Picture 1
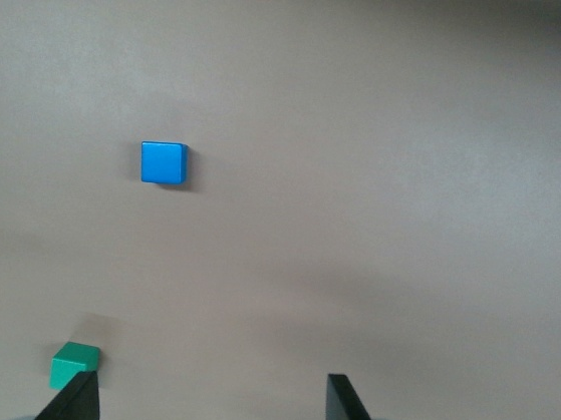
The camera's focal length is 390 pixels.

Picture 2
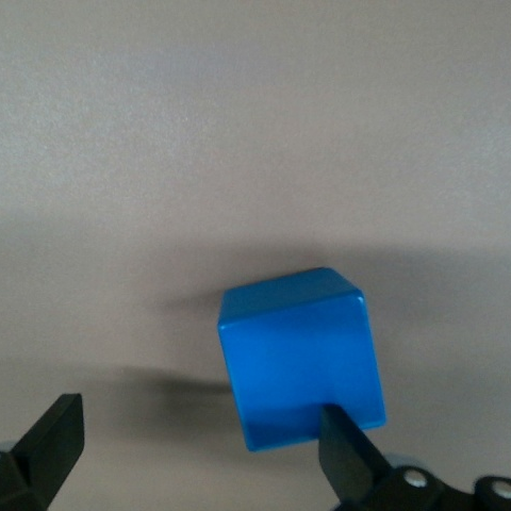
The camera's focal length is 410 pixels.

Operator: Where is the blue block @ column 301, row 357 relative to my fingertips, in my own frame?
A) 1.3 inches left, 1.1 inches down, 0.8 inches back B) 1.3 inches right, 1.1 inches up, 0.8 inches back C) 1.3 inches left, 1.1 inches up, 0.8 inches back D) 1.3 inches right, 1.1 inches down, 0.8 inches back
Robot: B)
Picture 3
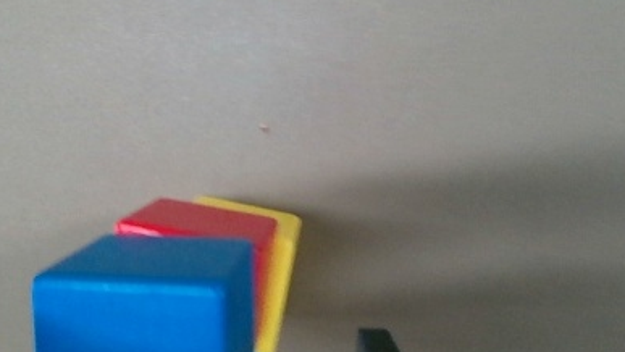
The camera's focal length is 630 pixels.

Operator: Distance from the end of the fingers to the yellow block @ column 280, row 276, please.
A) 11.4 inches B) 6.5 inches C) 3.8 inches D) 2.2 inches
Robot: C)
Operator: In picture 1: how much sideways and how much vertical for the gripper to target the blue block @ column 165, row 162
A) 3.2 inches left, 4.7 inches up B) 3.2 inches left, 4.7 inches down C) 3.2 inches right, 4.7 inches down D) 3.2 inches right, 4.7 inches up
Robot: A)
